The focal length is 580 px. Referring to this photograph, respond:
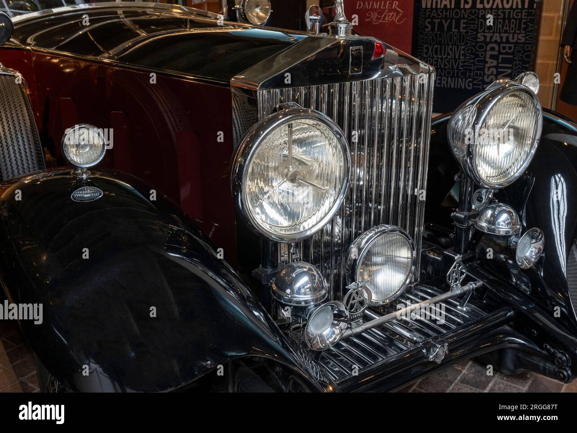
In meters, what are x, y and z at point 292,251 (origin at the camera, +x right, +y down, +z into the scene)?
(0.01, 0.11, 1.78)

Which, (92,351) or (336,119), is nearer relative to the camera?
(92,351)

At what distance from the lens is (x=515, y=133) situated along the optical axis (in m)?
2.04

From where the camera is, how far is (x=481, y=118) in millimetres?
1900

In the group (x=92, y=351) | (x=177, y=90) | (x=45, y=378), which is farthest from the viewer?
(x=177, y=90)

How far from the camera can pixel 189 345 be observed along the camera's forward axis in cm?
127

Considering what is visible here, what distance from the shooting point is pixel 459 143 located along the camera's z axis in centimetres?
196

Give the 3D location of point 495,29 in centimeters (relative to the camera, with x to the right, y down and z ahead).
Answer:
(196, -177, 551)

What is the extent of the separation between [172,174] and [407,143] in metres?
0.86

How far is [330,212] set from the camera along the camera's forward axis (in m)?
1.66

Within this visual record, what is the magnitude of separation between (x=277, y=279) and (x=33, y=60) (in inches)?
75.2

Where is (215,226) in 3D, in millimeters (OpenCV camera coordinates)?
(-252, 35, 2012)

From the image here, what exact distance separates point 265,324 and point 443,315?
0.83 m

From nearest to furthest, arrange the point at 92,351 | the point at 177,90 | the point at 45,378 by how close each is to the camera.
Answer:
the point at 92,351 < the point at 45,378 < the point at 177,90

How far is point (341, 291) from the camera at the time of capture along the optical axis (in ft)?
6.66

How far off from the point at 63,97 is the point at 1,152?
563 mm

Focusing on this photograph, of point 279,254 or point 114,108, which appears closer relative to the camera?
point 279,254

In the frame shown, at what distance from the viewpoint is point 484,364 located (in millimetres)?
2311

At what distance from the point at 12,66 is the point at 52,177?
4.93 ft

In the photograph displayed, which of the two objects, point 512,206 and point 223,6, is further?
point 223,6

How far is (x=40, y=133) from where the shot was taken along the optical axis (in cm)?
297

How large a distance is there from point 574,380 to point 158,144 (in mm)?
1826

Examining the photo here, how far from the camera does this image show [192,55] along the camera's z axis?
6.55ft
